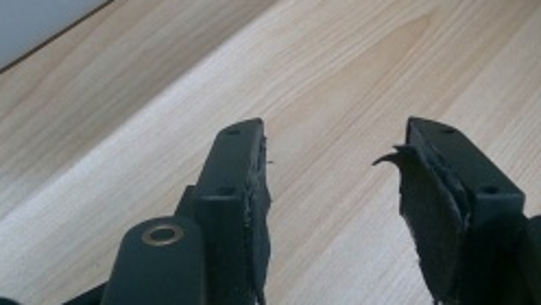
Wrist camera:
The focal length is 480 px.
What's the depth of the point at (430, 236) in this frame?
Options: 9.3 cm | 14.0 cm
9.3 cm
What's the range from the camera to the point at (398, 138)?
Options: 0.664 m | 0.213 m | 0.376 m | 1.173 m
0.213 m
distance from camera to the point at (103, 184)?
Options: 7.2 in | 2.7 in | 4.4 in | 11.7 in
7.2 in
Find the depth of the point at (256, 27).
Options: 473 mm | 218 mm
218 mm
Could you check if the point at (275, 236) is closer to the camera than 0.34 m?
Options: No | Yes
Yes
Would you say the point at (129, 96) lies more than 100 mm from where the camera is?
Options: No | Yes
Yes
